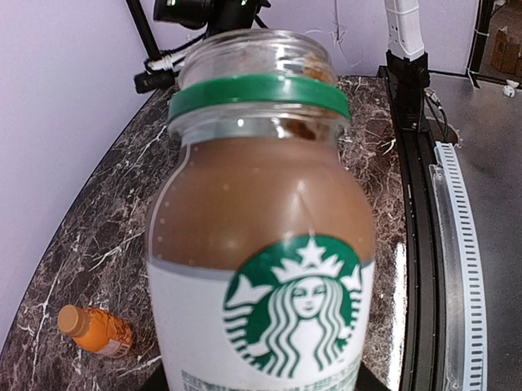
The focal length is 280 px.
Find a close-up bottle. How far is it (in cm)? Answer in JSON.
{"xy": [259, 227], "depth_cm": 4.9}
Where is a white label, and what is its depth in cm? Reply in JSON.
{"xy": [278, 325], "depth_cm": 4.8}
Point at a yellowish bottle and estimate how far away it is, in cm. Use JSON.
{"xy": [96, 330], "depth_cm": 29.2}
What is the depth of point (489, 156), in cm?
43.0
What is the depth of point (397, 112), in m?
0.541
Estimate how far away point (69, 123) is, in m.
0.575
